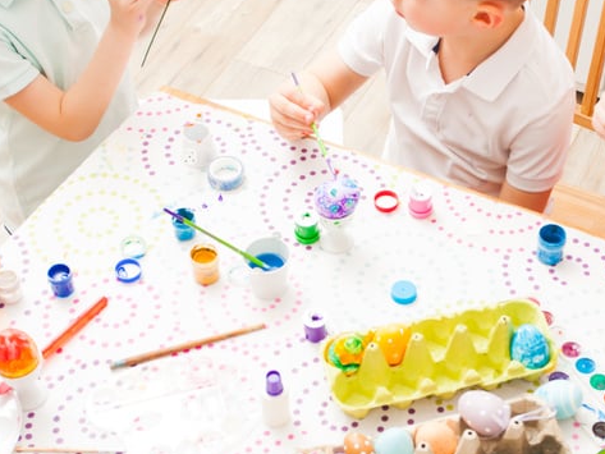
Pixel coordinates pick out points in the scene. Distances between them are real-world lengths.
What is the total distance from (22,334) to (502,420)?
615mm

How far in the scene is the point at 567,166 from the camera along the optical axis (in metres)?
2.77

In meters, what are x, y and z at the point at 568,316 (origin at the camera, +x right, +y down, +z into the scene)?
(0.37, 0.12, 1.35)

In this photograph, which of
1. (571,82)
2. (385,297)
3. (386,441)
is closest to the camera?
(386,441)

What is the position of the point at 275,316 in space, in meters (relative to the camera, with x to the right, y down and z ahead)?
(-0.04, 0.12, 1.38)

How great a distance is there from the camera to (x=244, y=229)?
1481mm

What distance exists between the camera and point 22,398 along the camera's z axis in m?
1.29

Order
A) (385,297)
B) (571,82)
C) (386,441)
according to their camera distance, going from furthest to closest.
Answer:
(571,82)
(385,297)
(386,441)

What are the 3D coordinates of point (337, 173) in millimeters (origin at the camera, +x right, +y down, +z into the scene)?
(56, -82, 1564)

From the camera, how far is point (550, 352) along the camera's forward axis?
1270mm

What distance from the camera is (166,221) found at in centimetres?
150

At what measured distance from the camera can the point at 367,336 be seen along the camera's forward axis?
129cm

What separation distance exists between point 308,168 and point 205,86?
5.07 ft

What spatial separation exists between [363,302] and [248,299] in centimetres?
16

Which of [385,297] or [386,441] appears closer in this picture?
[386,441]

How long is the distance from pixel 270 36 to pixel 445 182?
68.8 inches

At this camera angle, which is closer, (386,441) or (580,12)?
(386,441)

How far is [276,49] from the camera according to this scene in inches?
124

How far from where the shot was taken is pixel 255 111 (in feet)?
6.92

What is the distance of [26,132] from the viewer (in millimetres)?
1925

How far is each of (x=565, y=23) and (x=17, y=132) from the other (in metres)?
1.69

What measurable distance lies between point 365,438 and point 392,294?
10.0 inches

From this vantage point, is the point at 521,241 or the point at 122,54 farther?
the point at 122,54
